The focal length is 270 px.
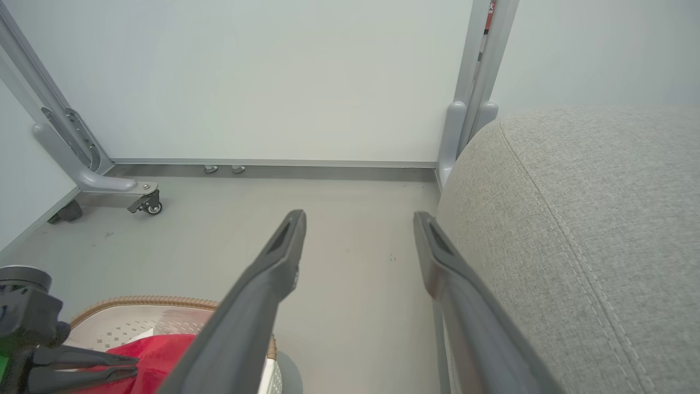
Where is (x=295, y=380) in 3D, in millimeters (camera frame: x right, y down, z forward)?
(-82, 271, 390)

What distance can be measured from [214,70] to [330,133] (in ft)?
0.90

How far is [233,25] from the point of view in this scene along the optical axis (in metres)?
0.49

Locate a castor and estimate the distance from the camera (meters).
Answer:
(145, 206), 0.636 meters

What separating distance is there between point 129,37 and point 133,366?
59.7 centimetres

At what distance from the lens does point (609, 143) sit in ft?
0.73

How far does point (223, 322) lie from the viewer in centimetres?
6.6

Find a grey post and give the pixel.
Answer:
(465,120)

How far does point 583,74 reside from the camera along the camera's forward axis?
49.1 centimetres

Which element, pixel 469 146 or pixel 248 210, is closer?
pixel 469 146

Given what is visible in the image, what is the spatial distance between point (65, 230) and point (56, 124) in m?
0.26

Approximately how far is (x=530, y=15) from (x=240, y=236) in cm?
70.0

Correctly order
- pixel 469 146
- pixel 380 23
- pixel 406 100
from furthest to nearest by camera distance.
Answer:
1. pixel 406 100
2. pixel 380 23
3. pixel 469 146

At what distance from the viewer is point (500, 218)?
0.764 ft

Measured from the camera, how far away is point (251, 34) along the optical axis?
498 millimetres

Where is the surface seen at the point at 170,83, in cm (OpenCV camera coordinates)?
(-39.4, -24.6, 57.1)

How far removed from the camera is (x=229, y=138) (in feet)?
2.15

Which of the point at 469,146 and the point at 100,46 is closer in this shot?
the point at 469,146

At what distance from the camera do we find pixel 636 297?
138 millimetres
